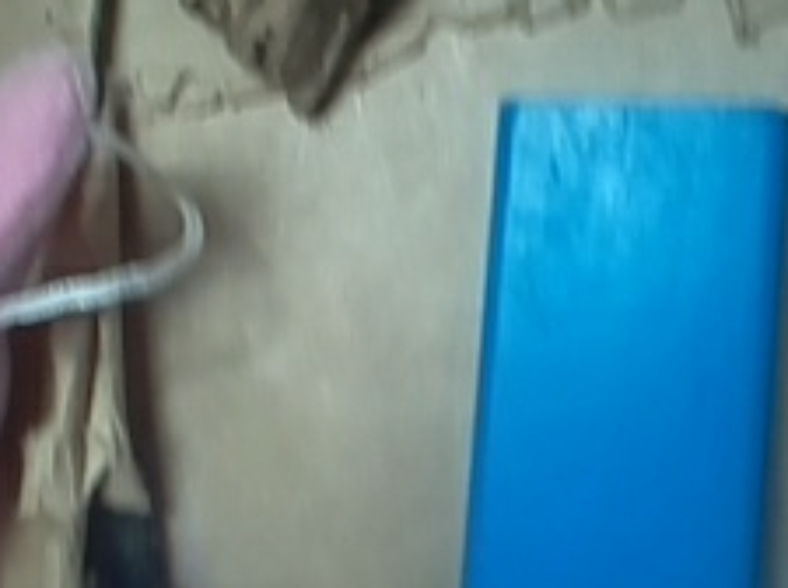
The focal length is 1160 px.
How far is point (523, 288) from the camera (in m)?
0.119
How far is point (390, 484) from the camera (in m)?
0.136
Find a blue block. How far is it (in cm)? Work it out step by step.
Position in the image: (635, 260)
Endpoints: (480, 391), (773, 415)
Apparent size = √((773 - 480)² + (415 - 391)²) = 294 px
True size ≈ 2.9 cm
Depth = focal length · true size / apparent size = 1160 · 2.9 / 294 = 11.4 cm
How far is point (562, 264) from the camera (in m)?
0.118
